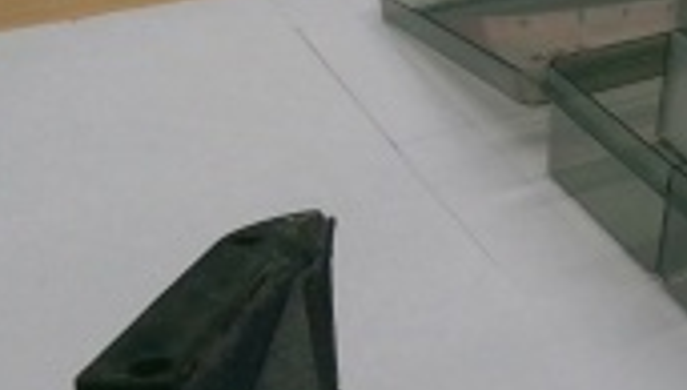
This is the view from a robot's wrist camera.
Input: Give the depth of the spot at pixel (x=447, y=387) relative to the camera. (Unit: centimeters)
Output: 21.4 cm
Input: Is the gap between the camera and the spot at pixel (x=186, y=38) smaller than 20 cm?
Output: no
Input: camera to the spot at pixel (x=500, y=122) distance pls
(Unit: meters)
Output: 0.314 m
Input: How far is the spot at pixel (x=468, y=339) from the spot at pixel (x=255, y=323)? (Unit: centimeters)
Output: 15.5 cm
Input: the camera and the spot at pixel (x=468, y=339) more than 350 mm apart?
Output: no
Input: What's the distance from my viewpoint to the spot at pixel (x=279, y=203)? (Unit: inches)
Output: 11.2 in
